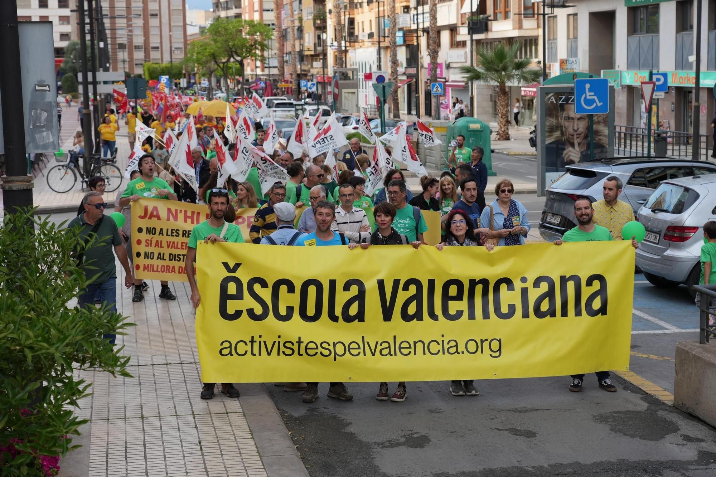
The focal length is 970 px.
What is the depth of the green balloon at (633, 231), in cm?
844.5
